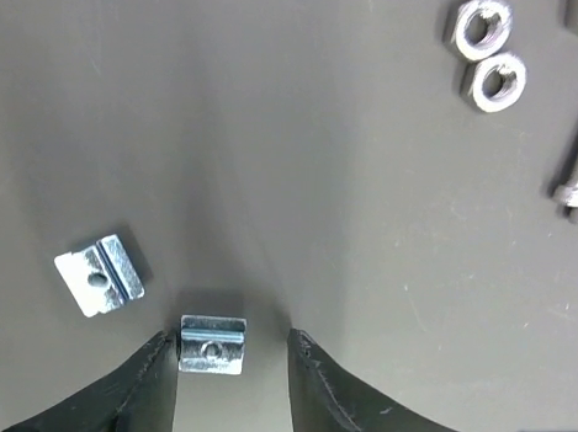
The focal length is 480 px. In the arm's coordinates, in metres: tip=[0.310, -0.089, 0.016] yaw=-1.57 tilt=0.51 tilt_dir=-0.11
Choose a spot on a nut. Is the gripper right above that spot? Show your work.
Nut: at (481, 24)
Going straight down, the gripper lands at: (231, 342)
Offset right in the image ≈ 0.063 m
Offset up in the image ≈ 0.088 m
Image right, in the arm's axes = (cos(yaw), sin(yaw)) = (cos(-1.57), sin(-1.57)) = (0.001, -1.000)
Image up, in the arm's axes = (-sin(yaw), cos(yaw)) = (1.000, 0.001)
Move = offset right · image right + offset up · image up = 0.063 · (0.001, -1.000) + 0.088 · (1.000, 0.001) = (0.088, -0.063) m
New position = tip + move = (0.310, -0.089) + (0.088, -0.063) = (0.398, -0.152) m
Length of the move = √(0.088² + (-0.063)²) = 0.108 m
Lined up (within 0.02 m)? 0.108 ≥ 0.02, so no
